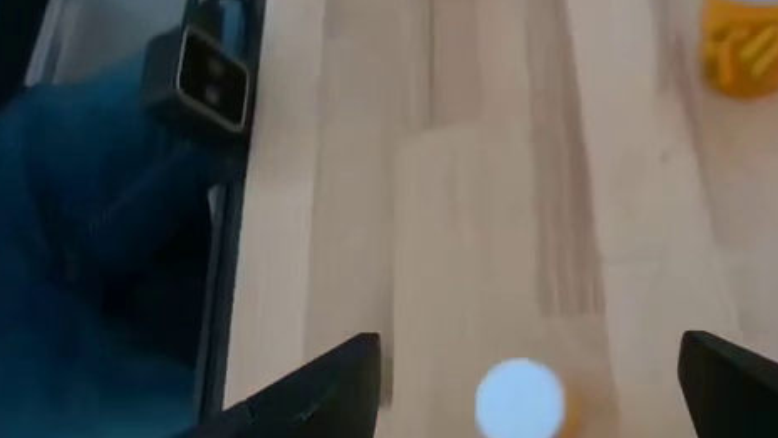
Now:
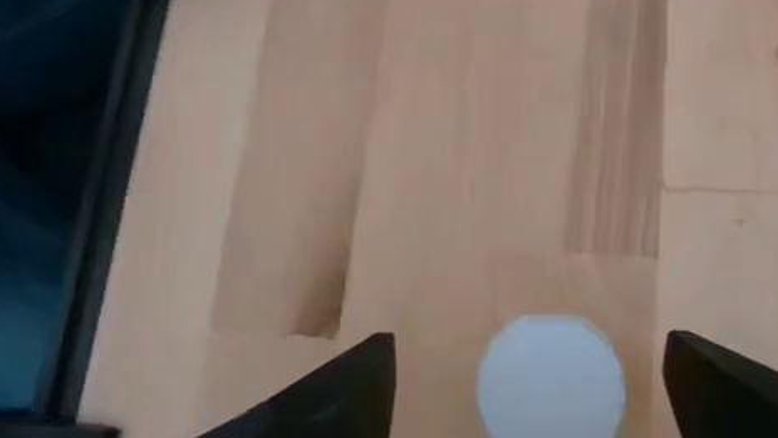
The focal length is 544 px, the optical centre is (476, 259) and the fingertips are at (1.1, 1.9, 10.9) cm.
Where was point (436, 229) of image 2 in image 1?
[449, 313]
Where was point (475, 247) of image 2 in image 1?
[478, 322]
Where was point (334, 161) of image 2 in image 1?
[373, 274]
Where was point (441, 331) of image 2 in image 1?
[463, 385]
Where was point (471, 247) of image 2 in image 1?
[475, 322]
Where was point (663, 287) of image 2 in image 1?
[612, 333]
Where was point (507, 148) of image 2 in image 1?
[490, 251]
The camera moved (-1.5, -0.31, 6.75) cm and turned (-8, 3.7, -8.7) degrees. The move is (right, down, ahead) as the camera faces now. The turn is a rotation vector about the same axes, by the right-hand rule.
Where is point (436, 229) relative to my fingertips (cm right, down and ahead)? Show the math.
Same point in image 1: (449, 313)
Lens distortion: small
With the camera's turn undone = (449, 313) rotated by (8, -3.7, 8.7) degrees = (412, 230)
Shift in x = 412 - 436 = -24 px
Pixels from centre = 412 - 476 = -64 px
Depth = (focal length * move right - pixels from centre * move ahead) / shift = (544 * (-1.5) - (-64) * 6.75) / (-24) = (-816 - (-432)) / (-24) = -384 / (-24) = 16.0 cm
Right of the camera = (x - centre x) * depth / focal length = (436 - 476) * 16.0 / 544 = -1.2 cm
Down from the camera = (y - centre y) * depth / focal length = (229 - 259) * 16.0 / 544 = -0.9 cm
From the fingertips = (right, down, depth) - fingertips = (-1.2, -0.9, 16.0) - (1.1, 1.9, 10.9) = (-2.3, -2.8, 5.1) cm
Between the fingers? no
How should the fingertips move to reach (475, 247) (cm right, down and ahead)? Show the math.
Same point in image 1: (478, 322)
Lens distortion: small
With the camera's turn undone = (478, 322) rotated by (8, -3.7, 8.7) degrees = (439, 243)
Shift in x = 439 - 475 = -36 px
Pixels from centre = 439 - 476 = -37 px
Depth = (focal length * move right - pixels from centre * move ahead) / shift = (544 * (-1.5) - (-37) * 6.75) / (-36) = (-816 - (-249.75)) / (-36) = -566.25 / (-36) = 15.7 cm
Right of the camera = (x - centre x) * depth / focal length = (475 - 476) * 15.7 / 544 = 0.0 cm
Down from the camera = (y - centre y) * depth / focal length = (247 - 259) * 15.7 / 544 = -0.3 cm
From the fingertips = (right, down, depth) - fingertips = (0.0, -0.3, 15.7) - (1.1, 1.9, 10.9) = (-1.1, -2.2, 4.8) cm
Between the fingers? no
